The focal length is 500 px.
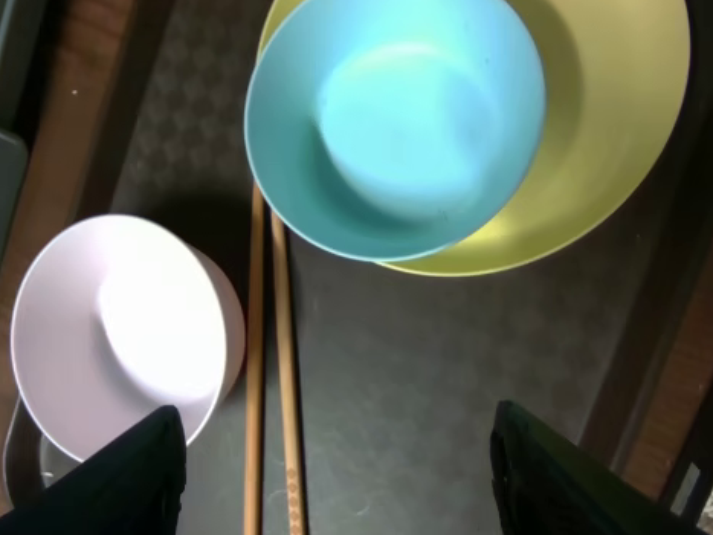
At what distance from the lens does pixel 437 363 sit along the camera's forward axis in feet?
0.788

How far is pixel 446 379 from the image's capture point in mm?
239

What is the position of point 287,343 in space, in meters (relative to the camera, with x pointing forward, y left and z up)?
(0.253, 0.035, -0.039)

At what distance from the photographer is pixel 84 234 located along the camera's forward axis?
0.235m

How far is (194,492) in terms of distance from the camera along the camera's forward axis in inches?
10.45

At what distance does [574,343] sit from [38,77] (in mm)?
338

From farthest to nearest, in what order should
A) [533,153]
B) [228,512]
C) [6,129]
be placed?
[6,129], [228,512], [533,153]

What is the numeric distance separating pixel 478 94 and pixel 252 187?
122mm

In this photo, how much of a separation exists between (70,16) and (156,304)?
0.610 feet

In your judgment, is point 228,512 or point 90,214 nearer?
point 228,512

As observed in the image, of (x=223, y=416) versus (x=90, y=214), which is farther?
(x=90, y=214)

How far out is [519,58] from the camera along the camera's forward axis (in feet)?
0.641

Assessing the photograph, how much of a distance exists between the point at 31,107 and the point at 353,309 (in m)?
0.238

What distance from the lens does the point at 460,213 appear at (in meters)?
0.223

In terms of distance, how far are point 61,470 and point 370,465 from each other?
188mm

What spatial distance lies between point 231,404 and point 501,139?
0.618 feet

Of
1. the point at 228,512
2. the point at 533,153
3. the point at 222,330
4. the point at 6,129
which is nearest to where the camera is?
the point at 533,153

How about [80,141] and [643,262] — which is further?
[80,141]

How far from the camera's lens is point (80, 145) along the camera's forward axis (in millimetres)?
286

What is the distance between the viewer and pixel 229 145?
26.5 centimetres

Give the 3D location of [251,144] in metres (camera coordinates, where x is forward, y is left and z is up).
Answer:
(0.208, 0.045, 0.052)

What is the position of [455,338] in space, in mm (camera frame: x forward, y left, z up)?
(239, -47, -34)

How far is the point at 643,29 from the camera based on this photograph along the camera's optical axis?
21.4 centimetres
